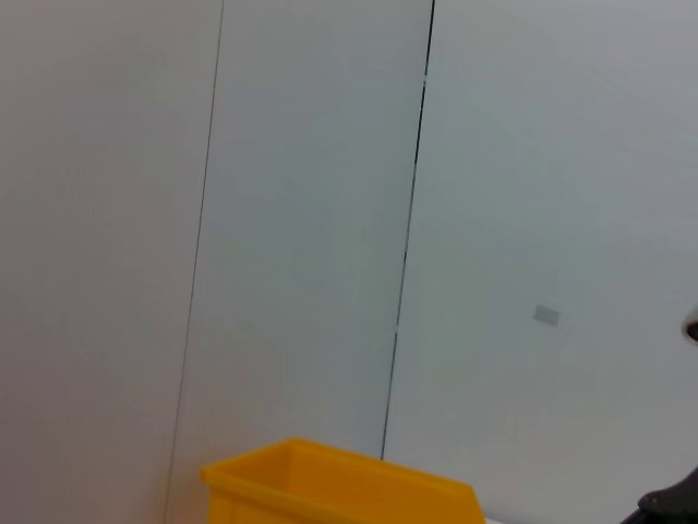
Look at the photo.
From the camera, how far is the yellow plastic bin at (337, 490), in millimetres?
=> 614 millimetres
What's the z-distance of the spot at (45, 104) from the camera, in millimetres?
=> 447 millimetres
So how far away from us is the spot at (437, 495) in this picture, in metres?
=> 0.572 metres
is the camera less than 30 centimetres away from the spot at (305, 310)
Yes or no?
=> no
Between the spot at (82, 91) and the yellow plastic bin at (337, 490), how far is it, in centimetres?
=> 40.2 centimetres
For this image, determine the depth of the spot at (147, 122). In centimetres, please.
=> 52.2 centimetres
